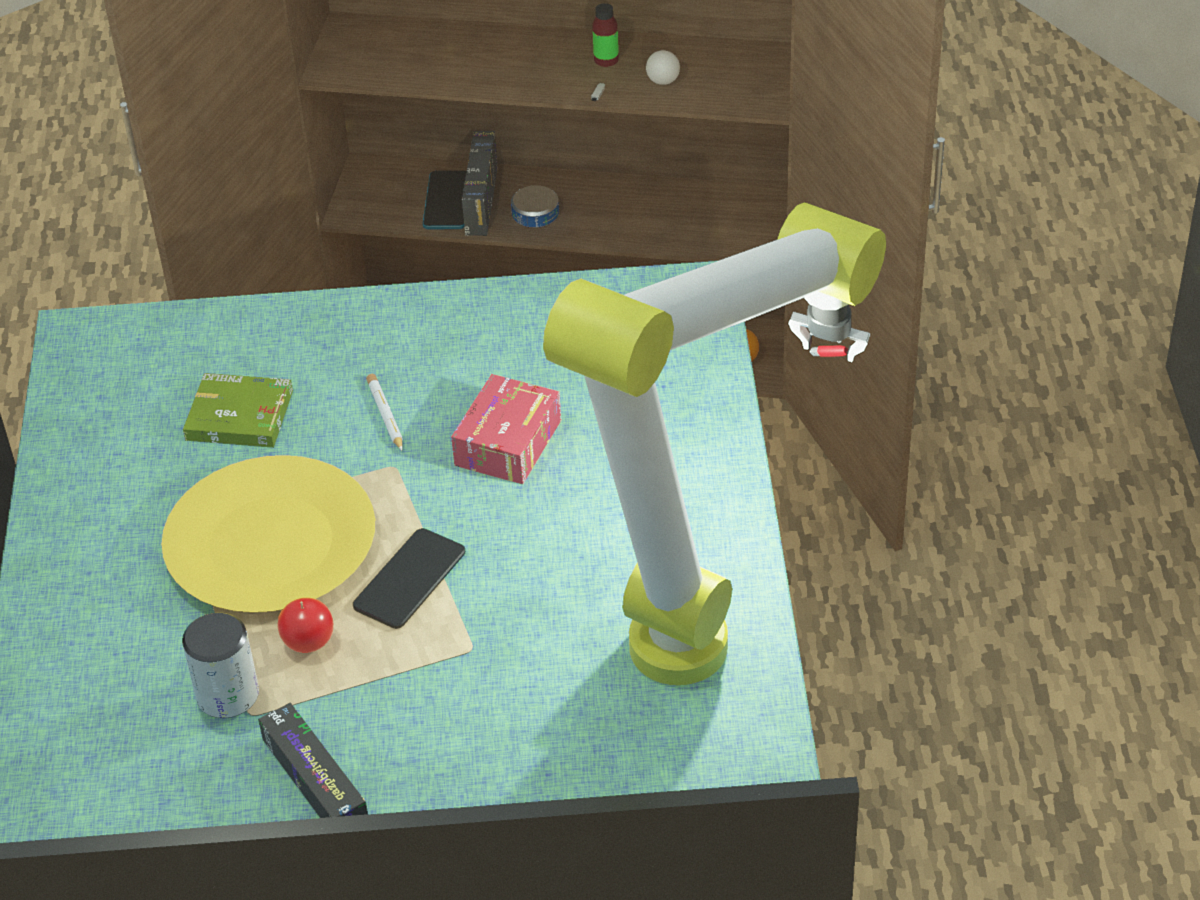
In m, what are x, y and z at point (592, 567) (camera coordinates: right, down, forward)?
(-0.009, 0.144, 2.945)

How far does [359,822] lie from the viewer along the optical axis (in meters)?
2.429

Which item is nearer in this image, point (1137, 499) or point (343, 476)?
point (343, 476)

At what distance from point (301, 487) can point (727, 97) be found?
4.275 feet

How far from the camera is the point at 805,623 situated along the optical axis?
4.030 m

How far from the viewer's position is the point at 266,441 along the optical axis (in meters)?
3.106

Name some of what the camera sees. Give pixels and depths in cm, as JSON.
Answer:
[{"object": "phone", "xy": [409, 578], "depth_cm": 293.0}, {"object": "box", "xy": [310, 764], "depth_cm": 269.6}]

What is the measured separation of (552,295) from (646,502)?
81.0 centimetres

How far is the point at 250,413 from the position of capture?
3128mm

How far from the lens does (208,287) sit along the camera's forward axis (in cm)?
400.5

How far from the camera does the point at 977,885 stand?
3.649m

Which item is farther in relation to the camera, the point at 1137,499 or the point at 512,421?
the point at 1137,499

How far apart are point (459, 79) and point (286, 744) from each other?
167.1 cm

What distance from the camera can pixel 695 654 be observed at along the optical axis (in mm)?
2796

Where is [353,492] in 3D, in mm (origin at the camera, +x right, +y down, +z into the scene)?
(-310, 54, 3021)

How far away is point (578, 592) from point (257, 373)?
59.3 cm

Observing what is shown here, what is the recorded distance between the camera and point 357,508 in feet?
9.857

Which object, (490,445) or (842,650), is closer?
(490,445)
